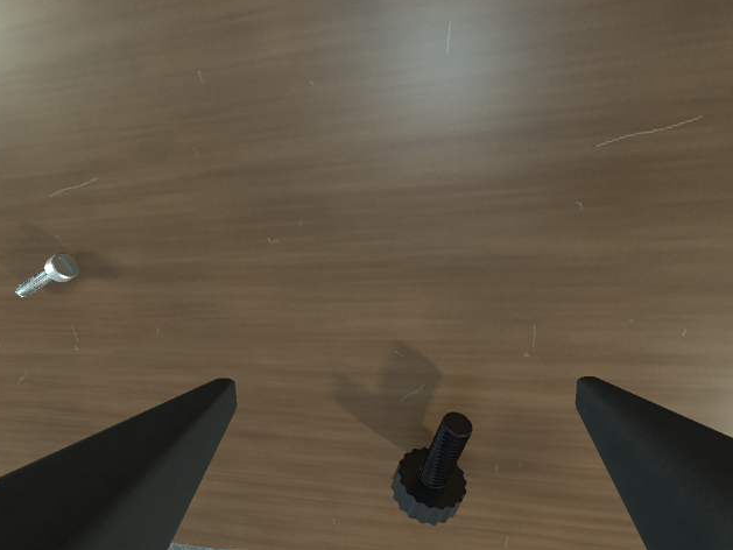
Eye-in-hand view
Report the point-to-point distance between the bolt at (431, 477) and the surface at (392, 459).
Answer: 3.4 cm
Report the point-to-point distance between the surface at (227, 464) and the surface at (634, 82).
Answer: 24.2 cm
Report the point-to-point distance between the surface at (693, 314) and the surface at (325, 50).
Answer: 14.2 cm
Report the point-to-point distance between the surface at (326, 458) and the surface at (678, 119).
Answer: 19.6 cm
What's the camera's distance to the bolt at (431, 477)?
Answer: 20.7 cm
